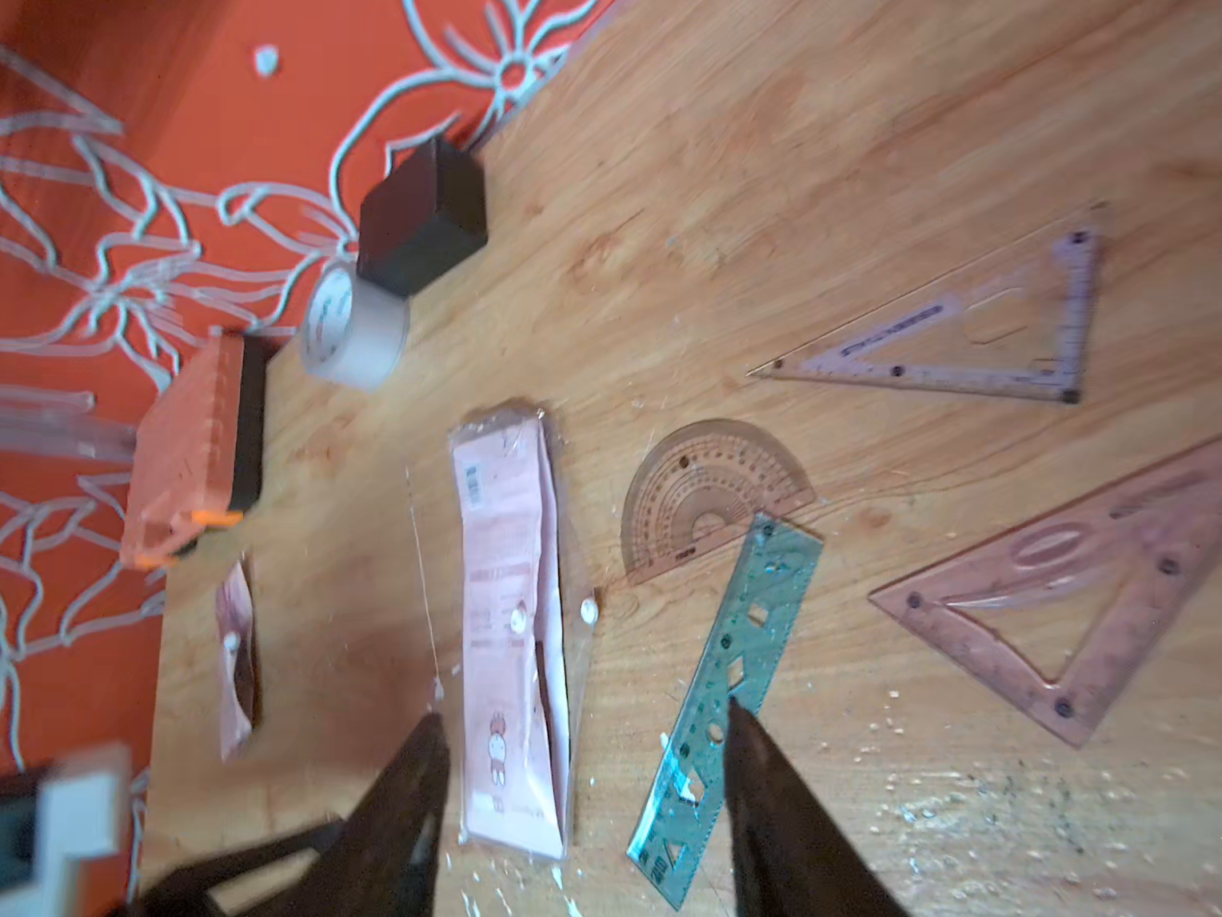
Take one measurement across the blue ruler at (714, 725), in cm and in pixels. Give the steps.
Physical size: about 16.1 cm
Edge pixels: (654, 885), (790, 527)
Apparent size = sqrt((790 - 654)^2 + (885 - 527)^2) = 383 px
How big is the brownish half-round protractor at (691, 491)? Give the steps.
Physical size: about 8.9 cm
Edge pixels: (622, 523), (785, 448)
Apparent size = sqrt((785 - 622)^2 + (523 - 448)^2) = 179 px
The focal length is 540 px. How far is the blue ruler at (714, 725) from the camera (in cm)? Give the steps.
Depth = focal length * physical size / apparent size = 540 * 16.1 / 383 = 22.7 cm
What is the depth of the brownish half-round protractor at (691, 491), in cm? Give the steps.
Depth = focal length * physical size / apparent size = 540 * 8.9 / 179 = 26.8 cm
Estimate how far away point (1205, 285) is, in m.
0.165
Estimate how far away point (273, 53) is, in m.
0.380
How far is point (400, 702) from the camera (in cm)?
37.2
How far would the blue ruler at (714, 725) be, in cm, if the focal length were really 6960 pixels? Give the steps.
Depth = focal length * physical size / apparent size = 6960 * 16.1 / 383 = 292.6 cm
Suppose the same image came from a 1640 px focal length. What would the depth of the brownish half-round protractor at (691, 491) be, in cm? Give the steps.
Depth = focal length * physical size / apparent size = 1640 * 8.9 / 179 = 81.5 cm
